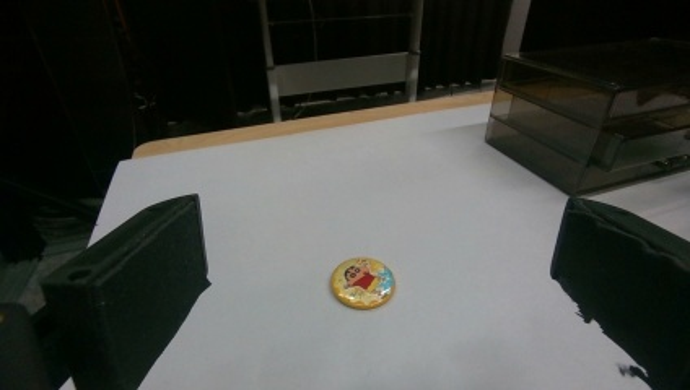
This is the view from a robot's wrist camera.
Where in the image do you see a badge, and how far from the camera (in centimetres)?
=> 363,285, 24.0 cm
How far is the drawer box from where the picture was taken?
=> 29.4 cm or so.
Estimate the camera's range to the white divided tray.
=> I can't answer that: there isn't a white divided tray in the photo.
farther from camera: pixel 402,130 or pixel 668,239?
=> That would be pixel 402,130.
